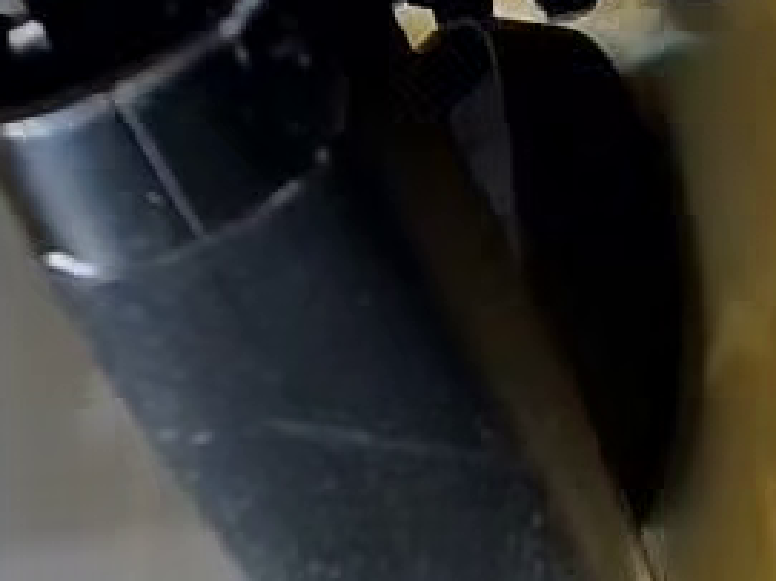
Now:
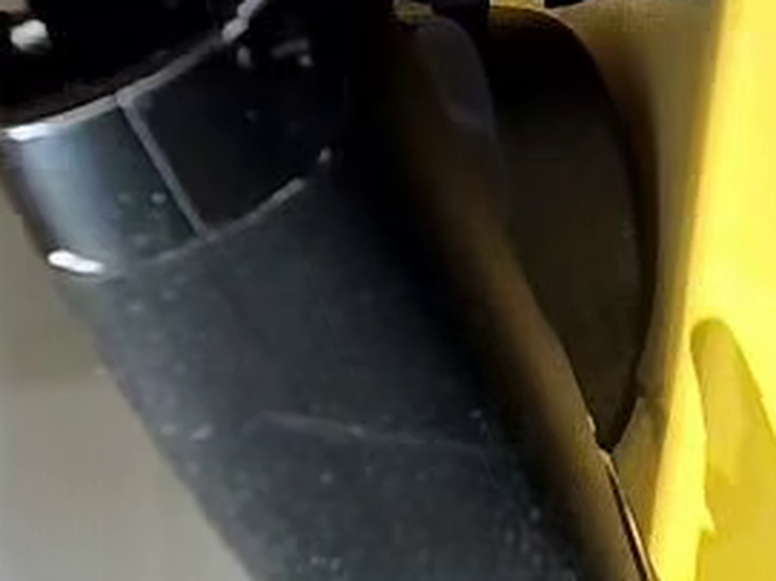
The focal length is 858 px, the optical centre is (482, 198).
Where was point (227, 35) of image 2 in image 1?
on the gripper
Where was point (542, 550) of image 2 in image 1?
on the gripper
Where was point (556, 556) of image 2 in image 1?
on the gripper
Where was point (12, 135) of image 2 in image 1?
on the gripper
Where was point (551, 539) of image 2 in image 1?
on the gripper
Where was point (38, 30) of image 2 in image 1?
on the gripper
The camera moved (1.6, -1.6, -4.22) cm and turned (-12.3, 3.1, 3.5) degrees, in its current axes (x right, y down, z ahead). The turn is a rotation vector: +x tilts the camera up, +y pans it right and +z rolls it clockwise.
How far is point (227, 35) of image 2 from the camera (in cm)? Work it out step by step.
In image 1: it moves with the camera, so can't triangulate
Depth ≈ 5.5 cm
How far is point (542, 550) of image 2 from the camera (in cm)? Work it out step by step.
In image 1: it moves with the camera, so can't triangulate
Depth ≈ 7.1 cm
